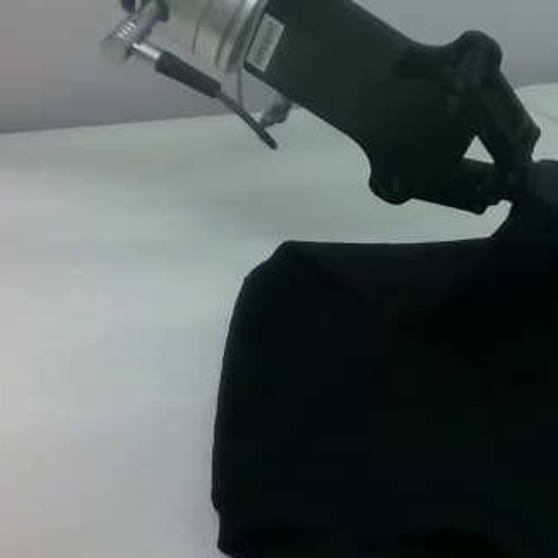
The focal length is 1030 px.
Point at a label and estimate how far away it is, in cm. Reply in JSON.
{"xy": [271, 31], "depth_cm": 42.0}
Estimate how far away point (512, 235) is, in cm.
46.8
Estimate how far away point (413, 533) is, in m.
0.33
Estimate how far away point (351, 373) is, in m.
0.41
